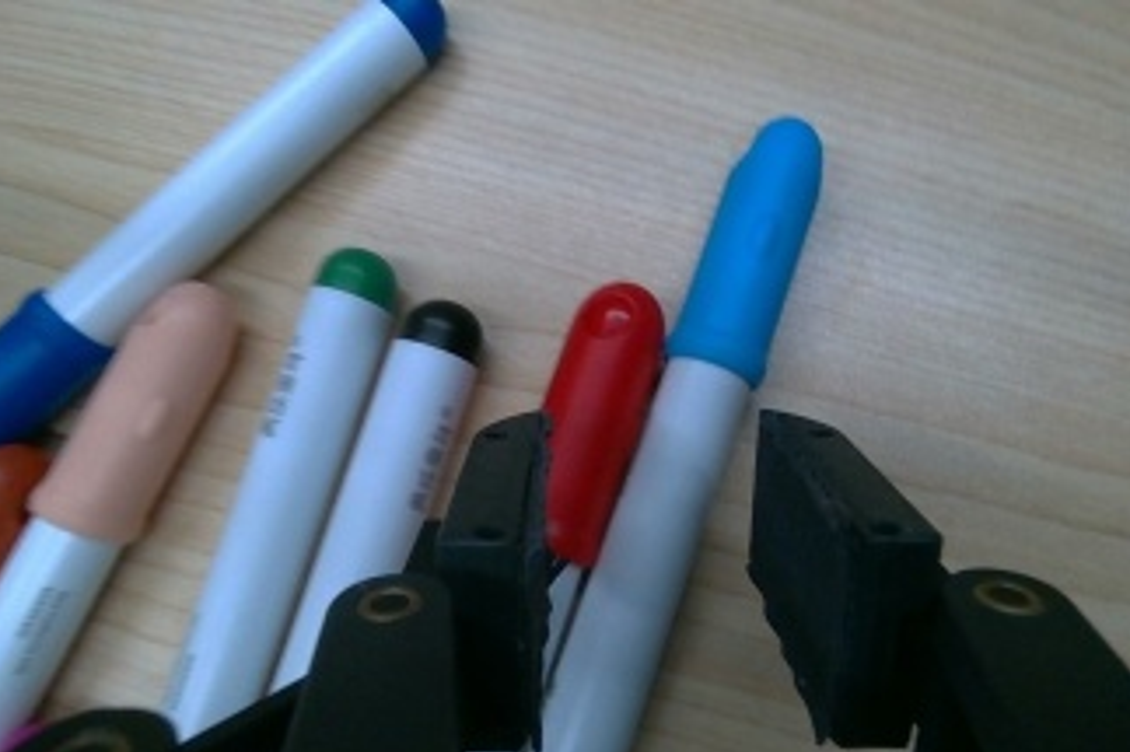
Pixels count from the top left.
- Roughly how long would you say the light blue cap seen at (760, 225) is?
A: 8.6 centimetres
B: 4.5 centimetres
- B
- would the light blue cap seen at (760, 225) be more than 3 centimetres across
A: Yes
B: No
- B
